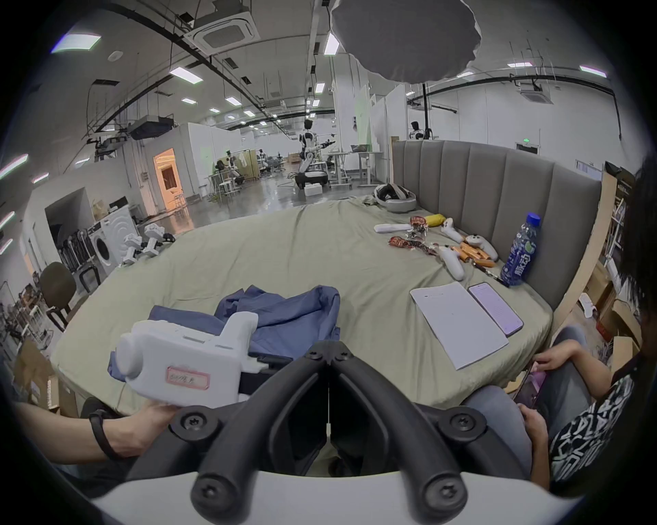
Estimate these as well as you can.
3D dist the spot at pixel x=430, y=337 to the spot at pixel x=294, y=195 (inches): 153
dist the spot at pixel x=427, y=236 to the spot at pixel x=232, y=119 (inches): 321
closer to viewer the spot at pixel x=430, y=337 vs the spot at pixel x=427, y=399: spot at pixel x=427, y=399
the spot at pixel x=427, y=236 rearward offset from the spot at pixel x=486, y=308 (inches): 12
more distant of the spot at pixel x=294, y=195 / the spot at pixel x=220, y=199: spot at pixel x=220, y=199
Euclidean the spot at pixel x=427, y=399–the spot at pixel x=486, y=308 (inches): 10
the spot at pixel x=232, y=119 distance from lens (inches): 214
